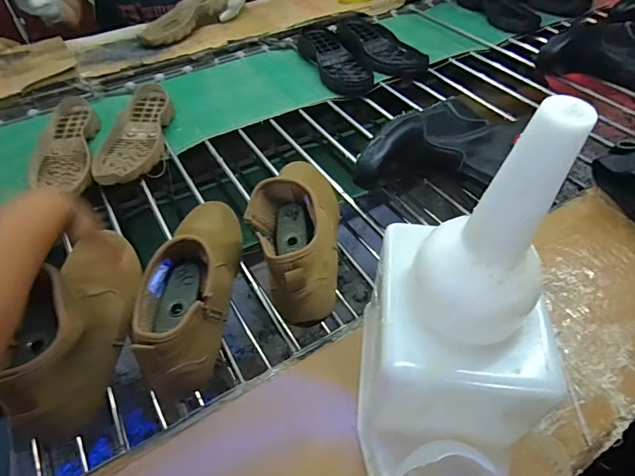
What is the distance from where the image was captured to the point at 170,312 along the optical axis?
0.424m

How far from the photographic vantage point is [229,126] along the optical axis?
0.844 m

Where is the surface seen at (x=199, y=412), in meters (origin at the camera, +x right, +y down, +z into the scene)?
(-0.123, 0.182, 0.432)

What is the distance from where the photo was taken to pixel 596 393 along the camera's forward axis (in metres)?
0.432

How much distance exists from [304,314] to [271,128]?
49.4 cm

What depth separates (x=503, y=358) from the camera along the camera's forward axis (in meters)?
0.293

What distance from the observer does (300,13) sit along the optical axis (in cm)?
111.6

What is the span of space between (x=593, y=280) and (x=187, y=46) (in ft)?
3.214

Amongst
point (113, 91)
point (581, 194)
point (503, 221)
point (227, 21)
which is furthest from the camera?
point (227, 21)

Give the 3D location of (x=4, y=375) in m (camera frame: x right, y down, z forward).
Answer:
(-0.259, 0.114, 0.344)

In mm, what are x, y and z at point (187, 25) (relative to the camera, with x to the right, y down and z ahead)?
(-327, -533, 1042)

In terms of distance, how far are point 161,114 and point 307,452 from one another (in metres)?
0.690

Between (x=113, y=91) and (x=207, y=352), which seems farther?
(x=113, y=91)

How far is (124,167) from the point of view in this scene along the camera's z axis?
749mm

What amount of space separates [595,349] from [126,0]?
4.532 ft

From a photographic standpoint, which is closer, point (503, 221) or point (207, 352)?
point (503, 221)

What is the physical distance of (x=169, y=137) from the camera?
0.818 metres

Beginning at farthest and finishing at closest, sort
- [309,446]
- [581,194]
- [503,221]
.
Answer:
[581,194], [309,446], [503,221]

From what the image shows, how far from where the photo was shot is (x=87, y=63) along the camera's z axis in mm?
929

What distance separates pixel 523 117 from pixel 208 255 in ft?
2.498

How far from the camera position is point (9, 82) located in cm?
87.4

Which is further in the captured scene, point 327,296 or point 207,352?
point 327,296

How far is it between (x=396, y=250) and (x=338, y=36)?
84.8 cm
